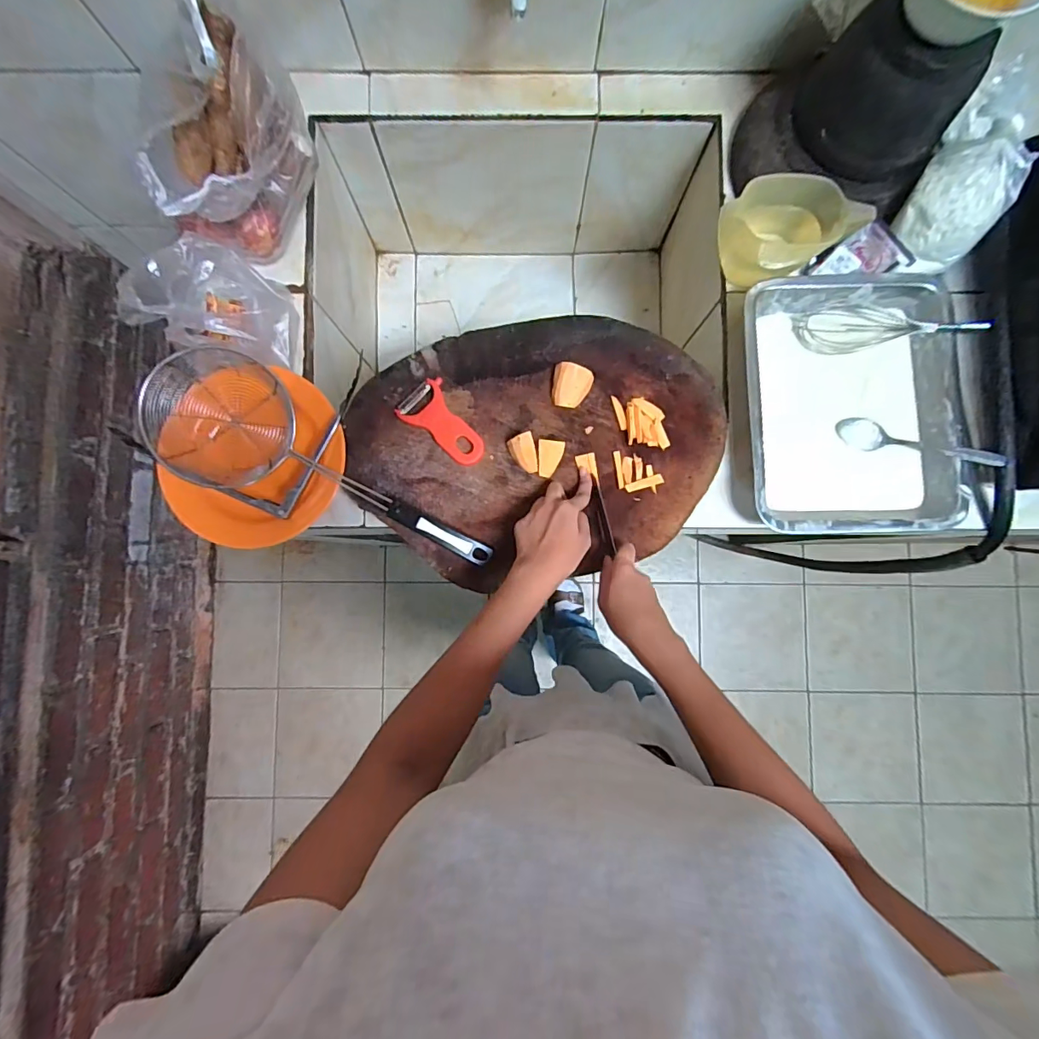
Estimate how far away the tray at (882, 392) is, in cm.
58.0
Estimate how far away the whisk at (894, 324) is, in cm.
57.3
